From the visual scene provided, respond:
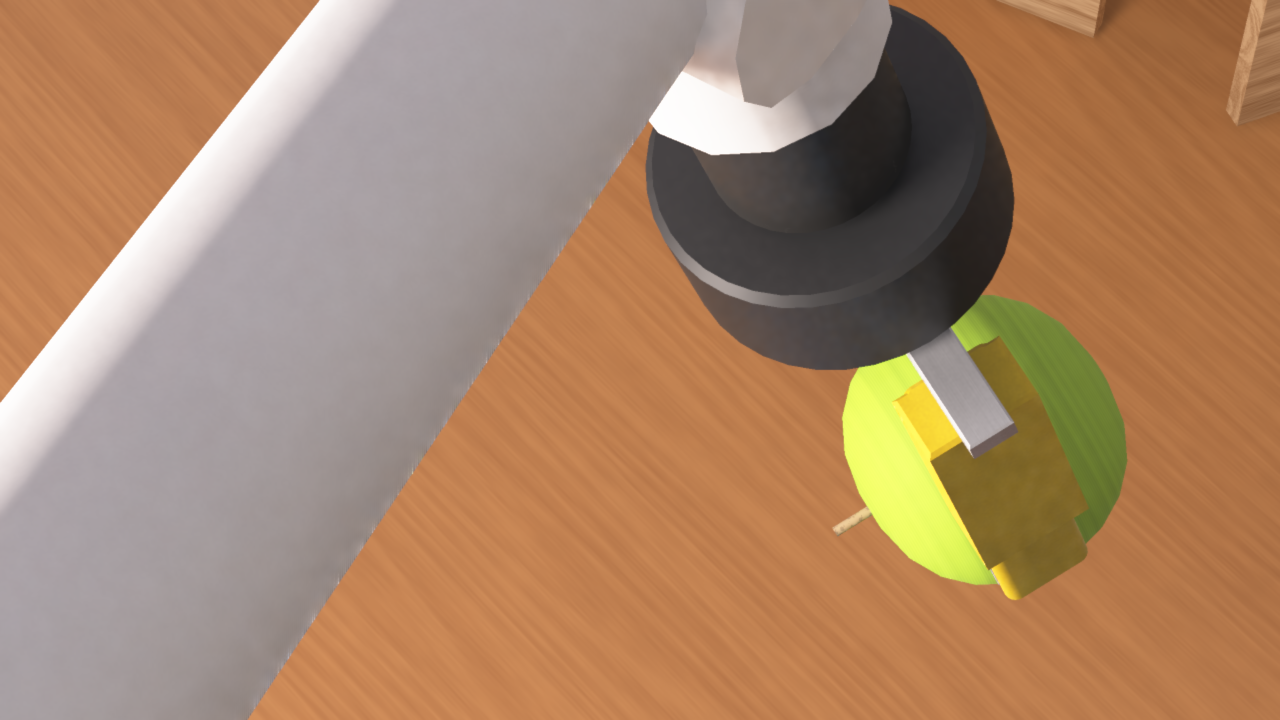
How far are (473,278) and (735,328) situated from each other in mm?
211

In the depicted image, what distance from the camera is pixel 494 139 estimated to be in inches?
20.30

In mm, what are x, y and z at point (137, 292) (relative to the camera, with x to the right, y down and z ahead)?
(-71, -10, 487)

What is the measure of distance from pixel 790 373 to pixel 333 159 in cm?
151.3

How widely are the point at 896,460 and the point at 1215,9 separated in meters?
1.41

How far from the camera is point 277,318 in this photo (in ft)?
1.58

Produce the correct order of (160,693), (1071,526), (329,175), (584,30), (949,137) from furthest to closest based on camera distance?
1. (1071,526)
2. (949,137)
3. (584,30)
4. (329,175)
5. (160,693)

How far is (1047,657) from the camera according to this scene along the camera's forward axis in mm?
1902

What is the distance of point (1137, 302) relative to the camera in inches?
80.28

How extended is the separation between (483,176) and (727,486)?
4.781 ft

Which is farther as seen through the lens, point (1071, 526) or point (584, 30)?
point (1071, 526)

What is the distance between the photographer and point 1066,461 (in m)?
0.74

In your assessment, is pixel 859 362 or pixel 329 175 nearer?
pixel 329 175

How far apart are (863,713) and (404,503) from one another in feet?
0.95

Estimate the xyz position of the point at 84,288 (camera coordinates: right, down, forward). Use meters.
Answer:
(-0.331, -0.043, 2.041)

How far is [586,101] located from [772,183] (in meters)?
0.14

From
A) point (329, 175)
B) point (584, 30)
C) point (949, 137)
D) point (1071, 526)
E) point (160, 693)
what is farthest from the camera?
point (1071, 526)

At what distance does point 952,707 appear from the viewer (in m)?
1.88

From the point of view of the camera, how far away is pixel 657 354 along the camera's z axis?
6.615ft

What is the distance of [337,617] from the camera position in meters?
1.92

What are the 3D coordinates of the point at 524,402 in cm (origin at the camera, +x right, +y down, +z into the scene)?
(-6.7, 2.5, 199.7)

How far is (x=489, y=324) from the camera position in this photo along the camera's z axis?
51.5cm
